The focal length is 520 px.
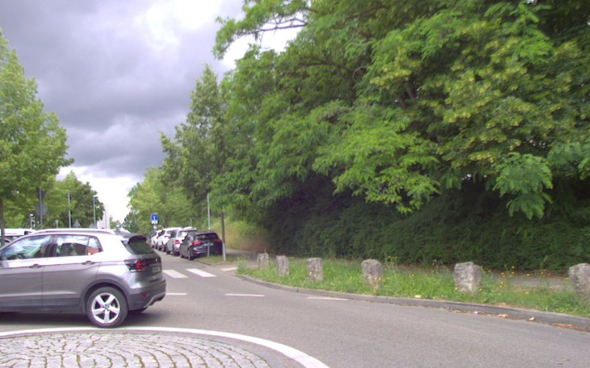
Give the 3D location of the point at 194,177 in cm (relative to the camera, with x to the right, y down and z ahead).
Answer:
(-452, -27, 2316)

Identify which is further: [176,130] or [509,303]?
[176,130]

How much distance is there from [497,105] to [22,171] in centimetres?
1692

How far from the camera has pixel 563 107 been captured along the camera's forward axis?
12.1 metres

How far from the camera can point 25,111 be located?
19759mm

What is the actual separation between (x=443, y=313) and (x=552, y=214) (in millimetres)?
5648

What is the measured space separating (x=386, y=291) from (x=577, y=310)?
3.64 meters

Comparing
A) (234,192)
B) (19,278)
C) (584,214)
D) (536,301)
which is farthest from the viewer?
(234,192)

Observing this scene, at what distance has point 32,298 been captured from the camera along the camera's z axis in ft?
25.5

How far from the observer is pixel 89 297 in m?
7.75

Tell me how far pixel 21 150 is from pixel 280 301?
14.0m

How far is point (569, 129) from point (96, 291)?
31.6ft

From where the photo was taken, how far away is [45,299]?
25.6 feet

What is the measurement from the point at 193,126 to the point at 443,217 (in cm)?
1264

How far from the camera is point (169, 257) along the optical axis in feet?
28.7

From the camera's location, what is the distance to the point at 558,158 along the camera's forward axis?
11382 mm

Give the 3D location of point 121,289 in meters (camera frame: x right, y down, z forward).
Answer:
(-2.71, 1.61, 7.82)

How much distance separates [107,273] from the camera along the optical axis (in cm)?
779

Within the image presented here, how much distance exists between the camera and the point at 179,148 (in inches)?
919

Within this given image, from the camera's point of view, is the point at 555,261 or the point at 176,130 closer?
the point at 555,261

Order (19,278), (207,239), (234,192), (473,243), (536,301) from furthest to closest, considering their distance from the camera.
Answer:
(207,239), (234,192), (473,243), (536,301), (19,278)

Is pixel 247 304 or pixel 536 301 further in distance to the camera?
pixel 247 304

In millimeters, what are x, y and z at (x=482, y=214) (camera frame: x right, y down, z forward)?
(5022, 845, 15230)
